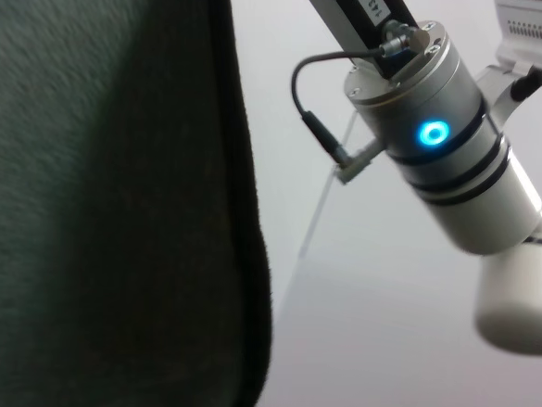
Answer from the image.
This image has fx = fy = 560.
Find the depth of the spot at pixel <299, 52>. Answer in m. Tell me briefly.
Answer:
Looks like 0.829 m.
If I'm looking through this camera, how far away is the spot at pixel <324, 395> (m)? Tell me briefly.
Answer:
Looks like 0.850 m.
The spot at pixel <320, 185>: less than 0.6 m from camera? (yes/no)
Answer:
No
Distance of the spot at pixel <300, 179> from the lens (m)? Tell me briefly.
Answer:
The depth is 0.905 m.
